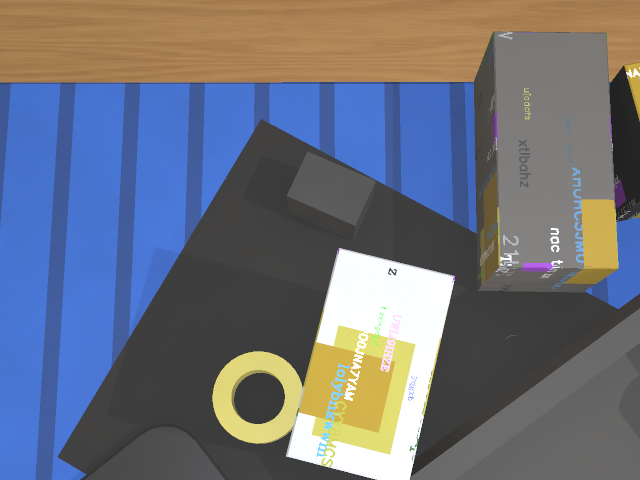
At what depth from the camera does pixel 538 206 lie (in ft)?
1.795

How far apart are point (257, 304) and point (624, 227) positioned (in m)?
0.238

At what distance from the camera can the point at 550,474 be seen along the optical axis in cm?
58.9

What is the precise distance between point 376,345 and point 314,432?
0.049 m

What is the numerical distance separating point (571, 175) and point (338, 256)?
0.533 feet

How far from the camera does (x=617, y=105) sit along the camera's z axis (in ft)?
1.906

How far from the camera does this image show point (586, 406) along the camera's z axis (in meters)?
0.598

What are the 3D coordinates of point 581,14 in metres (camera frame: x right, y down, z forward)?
(0.421, -0.363, 1.581)

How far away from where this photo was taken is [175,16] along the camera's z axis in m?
1.585

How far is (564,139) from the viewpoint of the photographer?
1.823 ft

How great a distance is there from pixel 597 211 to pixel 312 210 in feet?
0.545

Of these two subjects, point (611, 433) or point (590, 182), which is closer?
point (590, 182)

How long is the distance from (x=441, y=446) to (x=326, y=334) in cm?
11.8

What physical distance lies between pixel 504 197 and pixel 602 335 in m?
0.099

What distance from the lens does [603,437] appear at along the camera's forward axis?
0.594 metres

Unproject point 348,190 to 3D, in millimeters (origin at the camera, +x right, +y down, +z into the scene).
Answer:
(17, -30, 588)

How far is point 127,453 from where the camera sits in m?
0.587

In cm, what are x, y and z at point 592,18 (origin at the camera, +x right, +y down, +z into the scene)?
(43.8, -35.6, 157.9)

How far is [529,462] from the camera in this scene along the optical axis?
0.591 meters

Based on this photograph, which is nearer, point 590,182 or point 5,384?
point 590,182
